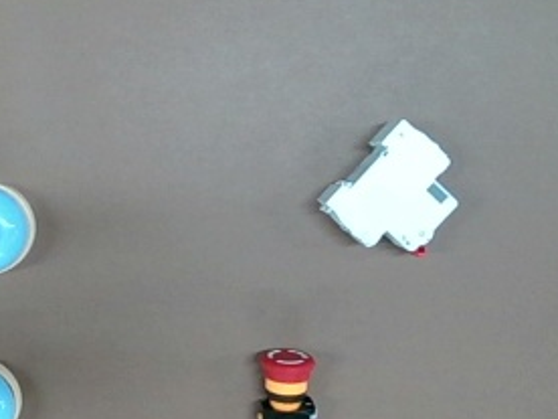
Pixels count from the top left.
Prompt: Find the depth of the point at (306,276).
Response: 0.561 m.

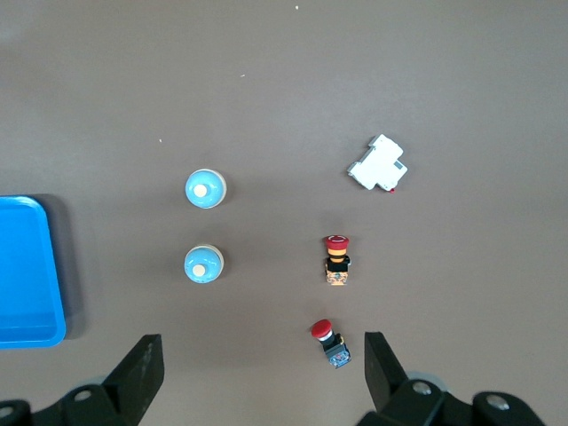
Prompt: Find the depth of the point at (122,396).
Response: 0.114 m.

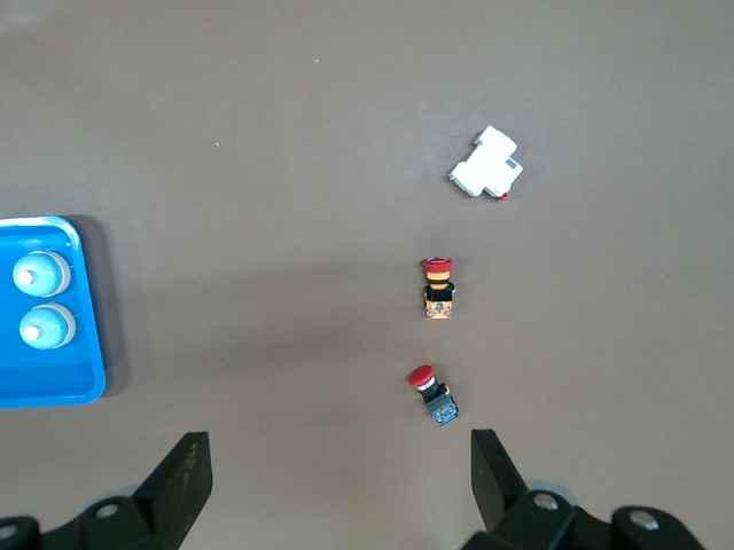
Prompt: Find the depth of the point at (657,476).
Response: 0.632 m.

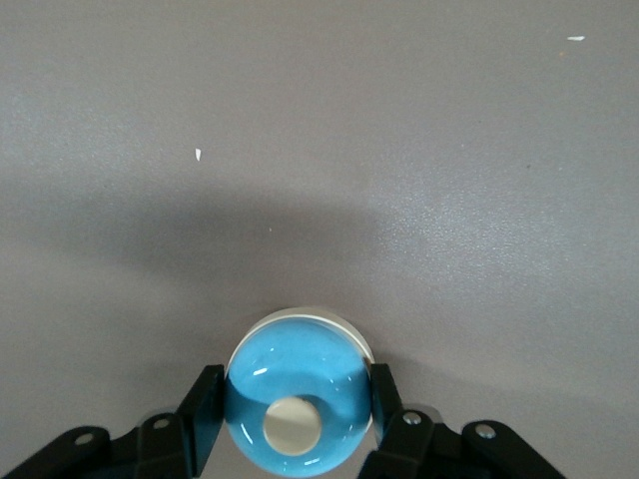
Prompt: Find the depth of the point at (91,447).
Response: 0.100 m.

